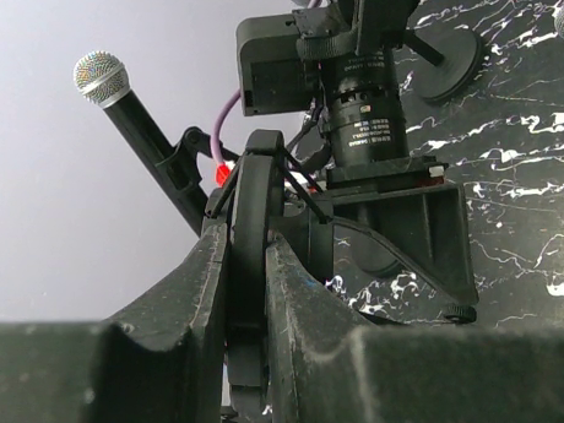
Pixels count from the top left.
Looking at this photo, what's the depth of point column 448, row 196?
approximately 0.318 m
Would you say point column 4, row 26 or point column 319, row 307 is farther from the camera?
point column 4, row 26
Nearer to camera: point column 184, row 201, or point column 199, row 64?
point column 184, row 201
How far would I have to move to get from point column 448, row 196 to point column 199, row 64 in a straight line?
approximately 0.650 m
